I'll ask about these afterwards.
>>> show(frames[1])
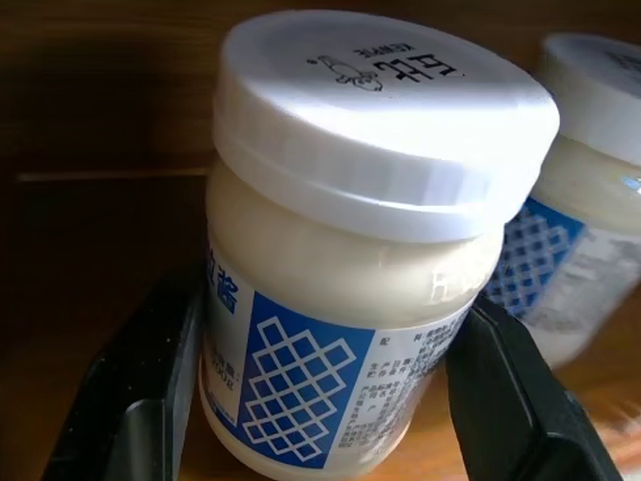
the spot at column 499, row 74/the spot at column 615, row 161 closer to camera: The spot at column 499, row 74.
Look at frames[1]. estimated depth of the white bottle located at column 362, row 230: 6.6 cm.
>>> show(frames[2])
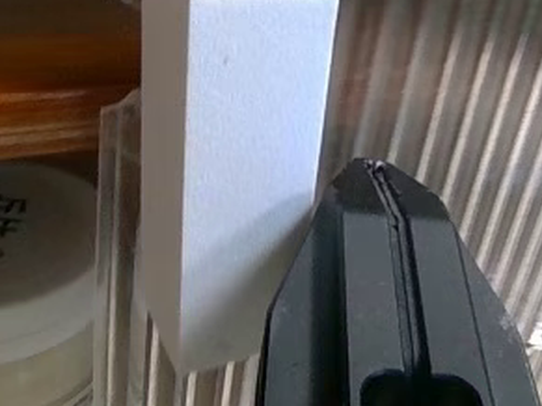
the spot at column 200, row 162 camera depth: 8.1 cm.
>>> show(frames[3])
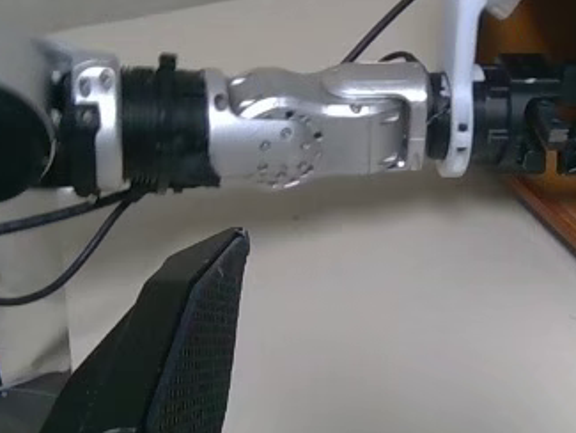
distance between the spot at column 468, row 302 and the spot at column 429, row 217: 7.5 cm.
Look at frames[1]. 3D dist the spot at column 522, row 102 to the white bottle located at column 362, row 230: 3.2 cm.
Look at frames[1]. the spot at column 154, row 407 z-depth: 6.8 cm.
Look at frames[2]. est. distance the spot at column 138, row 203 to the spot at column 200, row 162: 3.1 cm.
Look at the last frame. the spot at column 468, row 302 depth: 37.4 cm.
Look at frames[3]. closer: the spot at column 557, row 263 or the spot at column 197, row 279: The spot at column 197, row 279.
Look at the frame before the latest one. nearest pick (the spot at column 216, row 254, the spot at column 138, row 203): The spot at column 216, row 254.
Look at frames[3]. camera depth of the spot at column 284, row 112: 32.1 cm.
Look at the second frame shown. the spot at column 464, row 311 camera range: 7.8 cm.
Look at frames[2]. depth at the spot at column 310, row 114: 8.2 cm.
